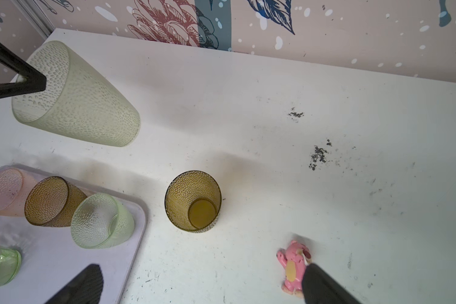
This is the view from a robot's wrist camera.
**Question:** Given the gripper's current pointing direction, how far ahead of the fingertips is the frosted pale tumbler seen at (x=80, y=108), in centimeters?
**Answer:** 12.9

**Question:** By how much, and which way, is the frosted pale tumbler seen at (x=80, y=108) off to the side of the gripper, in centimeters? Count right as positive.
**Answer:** -11.1

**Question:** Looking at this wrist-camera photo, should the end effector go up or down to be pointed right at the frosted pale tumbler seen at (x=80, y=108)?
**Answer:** up

